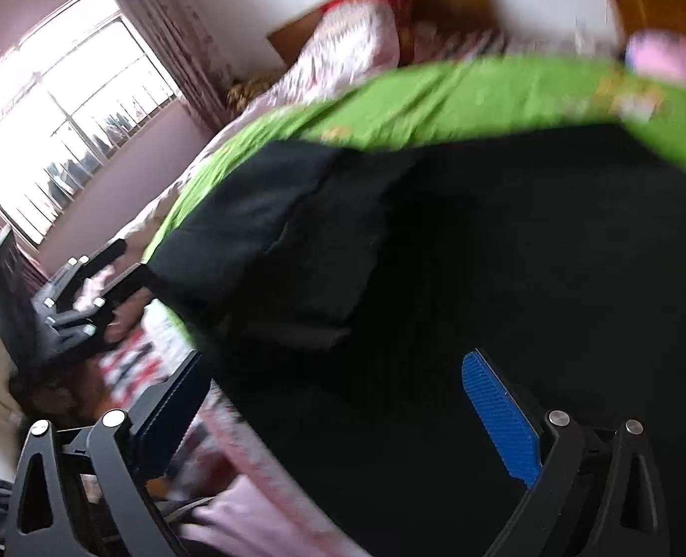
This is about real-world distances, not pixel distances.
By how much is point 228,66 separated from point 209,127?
0.592 meters

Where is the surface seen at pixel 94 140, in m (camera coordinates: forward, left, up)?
(1.462, 1.752, 0.960)

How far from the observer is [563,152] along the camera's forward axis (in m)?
0.142

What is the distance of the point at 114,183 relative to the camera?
1593mm

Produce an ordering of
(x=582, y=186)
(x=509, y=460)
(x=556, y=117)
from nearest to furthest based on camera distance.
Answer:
(x=509, y=460)
(x=582, y=186)
(x=556, y=117)

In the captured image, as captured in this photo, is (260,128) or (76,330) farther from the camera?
(260,128)

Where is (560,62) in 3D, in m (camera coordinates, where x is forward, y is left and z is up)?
(0.254, -0.295, 0.285)

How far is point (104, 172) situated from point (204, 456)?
2049 millimetres

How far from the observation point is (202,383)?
9.6 cm

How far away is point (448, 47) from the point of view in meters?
0.994

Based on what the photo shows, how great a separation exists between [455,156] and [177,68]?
227.4 centimetres

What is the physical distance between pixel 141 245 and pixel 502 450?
97.8 centimetres

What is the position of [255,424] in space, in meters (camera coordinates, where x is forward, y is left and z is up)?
(0.155, 0.049, -0.083)

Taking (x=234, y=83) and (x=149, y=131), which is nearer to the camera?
(x=149, y=131)

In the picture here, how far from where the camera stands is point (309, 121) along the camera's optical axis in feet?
1.508

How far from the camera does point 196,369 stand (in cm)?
9.4

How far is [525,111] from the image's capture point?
22.2 cm

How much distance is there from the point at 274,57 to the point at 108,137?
1348 millimetres

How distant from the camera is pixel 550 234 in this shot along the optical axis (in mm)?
124

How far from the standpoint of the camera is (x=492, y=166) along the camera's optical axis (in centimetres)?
16.8

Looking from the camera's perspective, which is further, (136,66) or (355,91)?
(136,66)

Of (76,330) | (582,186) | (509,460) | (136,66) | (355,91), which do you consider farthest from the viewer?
(136,66)

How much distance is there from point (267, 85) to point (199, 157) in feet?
3.271
